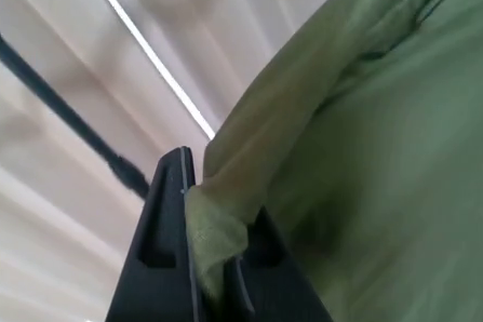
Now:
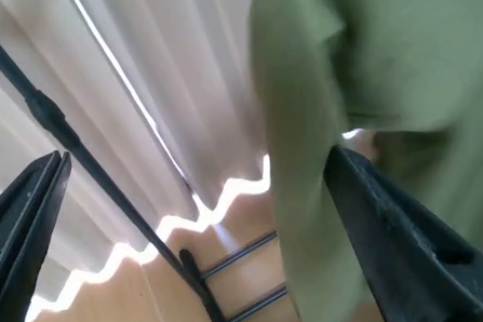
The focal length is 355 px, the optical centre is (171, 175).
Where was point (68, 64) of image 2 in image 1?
[139, 107]
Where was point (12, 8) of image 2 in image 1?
[87, 65]
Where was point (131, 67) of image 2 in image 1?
[198, 104]
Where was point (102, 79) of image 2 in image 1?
[170, 118]
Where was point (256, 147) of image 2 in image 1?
hidden
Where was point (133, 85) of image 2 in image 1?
[201, 120]
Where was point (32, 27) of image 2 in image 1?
[106, 79]
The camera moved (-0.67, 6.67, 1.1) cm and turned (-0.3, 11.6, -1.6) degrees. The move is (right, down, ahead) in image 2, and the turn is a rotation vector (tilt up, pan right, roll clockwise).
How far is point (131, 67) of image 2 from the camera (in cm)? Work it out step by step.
In image 1: (198, 104)
Lens distortion: small
Without the rotation = (198, 104) rotated by (0.3, -11.6, 1.6) degrees = (128, 102)
Parallax in y = 102 − 67 = 35 px
Pixels from centre = 102 − 175 = -73 px
Depth = (focal length × move down − pixels from centre × move ahead) / parallax = (355 × 6.67 − (-73) × 1.1) / 35 = (2367.85 − (-80.3)) / 35 = 2448.15 / 35 = 69.9 cm
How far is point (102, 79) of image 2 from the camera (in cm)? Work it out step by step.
In image 1: (170, 118)
Lens distortion: small
Without the rotation = (170, 118) rotated by (0.3, -11.6, 1.6) degrees = (99, 114)
Parallax in y = 114 − 79 = 35 px
Pixels from centre = 114 − 175 = -61 px
Depth = (focal length × move down − pixels from centre × move ahead) / parallax = (355 × 6.67 − (-61) × 1.1) / 35 = (2367.85 − (-67.1)) / 35 = 2434.95 / 35 = 69.6 cm
